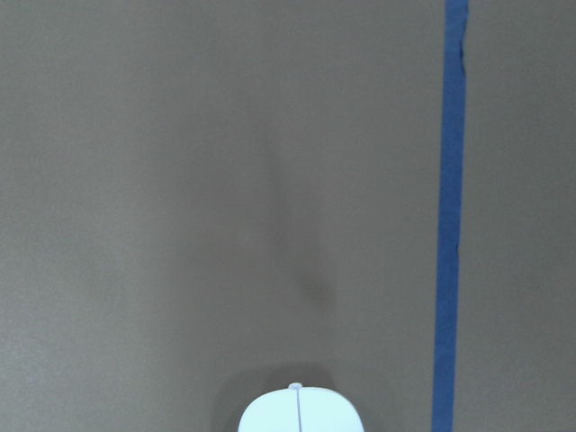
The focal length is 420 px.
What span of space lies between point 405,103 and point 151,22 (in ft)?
0.371

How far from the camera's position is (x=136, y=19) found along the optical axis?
17.3 centimetres

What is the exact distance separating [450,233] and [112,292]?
6.13 inches

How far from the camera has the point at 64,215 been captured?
0.611ft

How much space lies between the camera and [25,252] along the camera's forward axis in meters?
0.188

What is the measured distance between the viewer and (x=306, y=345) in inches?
7.65

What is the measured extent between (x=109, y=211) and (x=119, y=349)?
0.064m

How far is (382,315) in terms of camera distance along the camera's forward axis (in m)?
0.193

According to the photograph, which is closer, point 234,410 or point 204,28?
point 204,28

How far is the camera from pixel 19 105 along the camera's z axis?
0.178 metres

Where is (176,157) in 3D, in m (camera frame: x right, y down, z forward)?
(-0.049, -0.026, 0.184)

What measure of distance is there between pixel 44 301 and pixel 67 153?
0.069 metres

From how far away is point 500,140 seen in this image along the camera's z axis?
18.6 cm

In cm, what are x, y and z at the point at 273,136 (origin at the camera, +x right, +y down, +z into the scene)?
(-0.7, -3.6, 18.4)

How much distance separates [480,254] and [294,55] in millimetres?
122

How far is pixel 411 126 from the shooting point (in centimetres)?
18.5

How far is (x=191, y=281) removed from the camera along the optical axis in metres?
0.190

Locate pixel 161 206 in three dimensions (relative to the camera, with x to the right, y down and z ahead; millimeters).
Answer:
(-56, -5, 186)

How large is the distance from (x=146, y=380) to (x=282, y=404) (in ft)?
0.218
